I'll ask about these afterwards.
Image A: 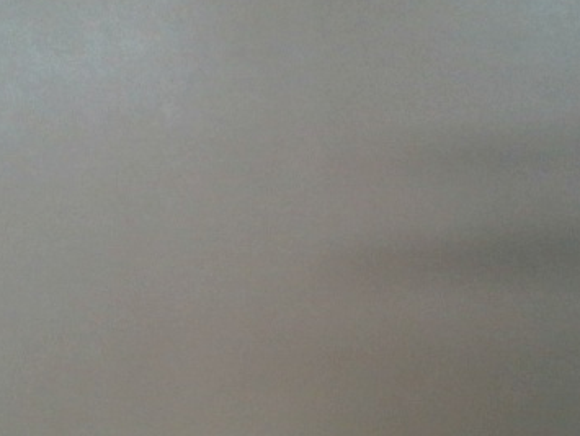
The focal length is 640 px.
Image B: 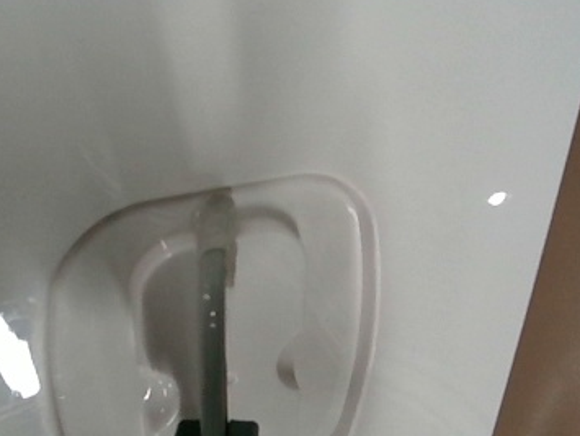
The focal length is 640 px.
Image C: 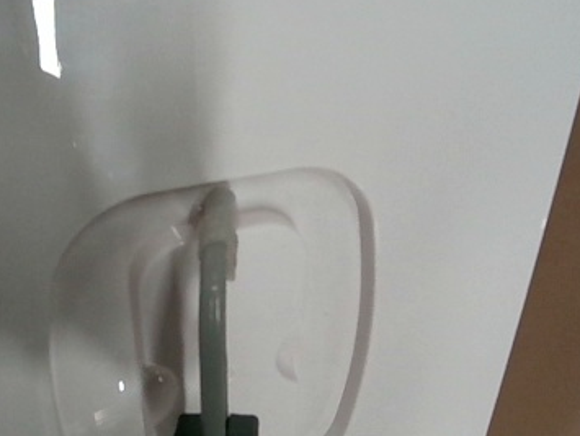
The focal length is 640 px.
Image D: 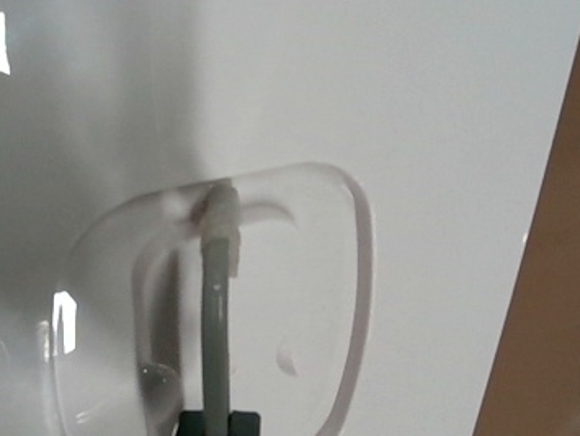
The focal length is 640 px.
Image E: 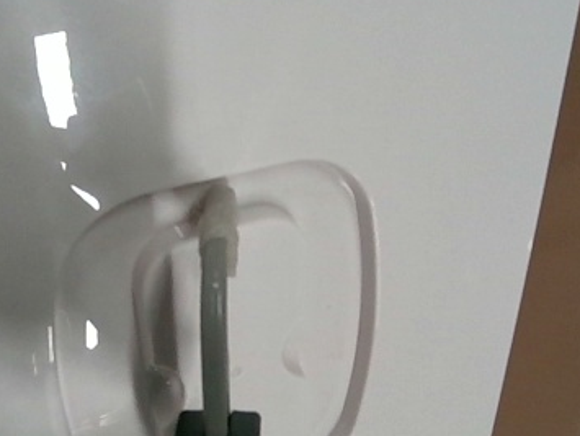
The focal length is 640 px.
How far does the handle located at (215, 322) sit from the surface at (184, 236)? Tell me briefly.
Approximately 64 millimetres.

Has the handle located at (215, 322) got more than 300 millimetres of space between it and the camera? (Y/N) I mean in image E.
N

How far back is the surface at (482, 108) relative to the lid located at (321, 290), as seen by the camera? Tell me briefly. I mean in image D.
Something like 63 millimetres.

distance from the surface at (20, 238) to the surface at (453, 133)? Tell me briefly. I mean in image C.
That's roughly 148 millimetres.

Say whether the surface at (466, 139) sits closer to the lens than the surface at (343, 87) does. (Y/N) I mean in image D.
N

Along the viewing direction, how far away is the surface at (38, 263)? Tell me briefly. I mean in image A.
597 millimetres from the camera.

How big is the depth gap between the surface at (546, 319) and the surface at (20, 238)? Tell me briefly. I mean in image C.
I'd say 383 millimetres.

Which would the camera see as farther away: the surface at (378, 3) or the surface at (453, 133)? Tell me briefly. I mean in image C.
It would be the surface at (453, 133).

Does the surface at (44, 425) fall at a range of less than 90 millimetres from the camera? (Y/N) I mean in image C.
N

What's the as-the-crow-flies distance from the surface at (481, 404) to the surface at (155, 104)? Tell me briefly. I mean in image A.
The distance is about 422 millimetres.

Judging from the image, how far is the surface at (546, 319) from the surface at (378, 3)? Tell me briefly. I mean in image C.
Estimated: 441 millimetres.

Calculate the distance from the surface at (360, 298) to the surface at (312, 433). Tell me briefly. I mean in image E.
Estimated: 77 millimetres.

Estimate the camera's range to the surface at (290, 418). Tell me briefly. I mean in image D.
Approximately 300 millimetres.

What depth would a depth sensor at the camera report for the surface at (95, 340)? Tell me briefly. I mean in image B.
Approximately 171 millimetres.

